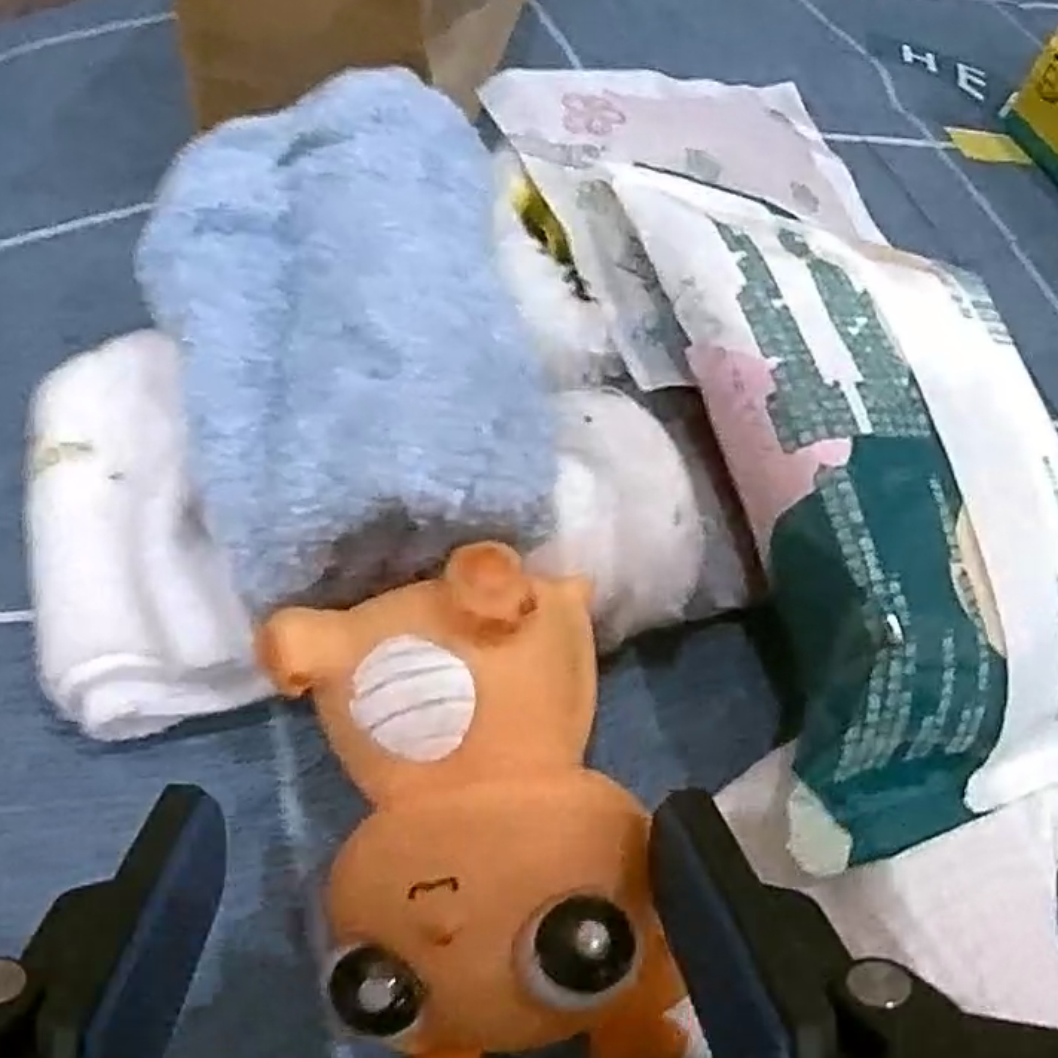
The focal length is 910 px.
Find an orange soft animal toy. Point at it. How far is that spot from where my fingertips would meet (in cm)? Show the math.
Where the fingertips would meet: pixel (432, 792), depth ≈ 13.1 cm
Orange soft animal toy: pixel (488, 904), depth ≈ 11.2 cm
Forward = object depth - fingertip depth = 11.2 - 13.1 = -1.9 cm
Right of the fingertips ≈ 0.7 cm
Down from the fingertips ≈ 1.1 cm
Total distance = sqrt(forward^2 + right^2 + down^2) = sqrt((-1.9)^2 + 0.7^2 + 1.1^2) = 2.3 cm
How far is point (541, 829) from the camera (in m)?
0.12
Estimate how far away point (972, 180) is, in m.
0.26
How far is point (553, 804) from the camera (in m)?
0.12
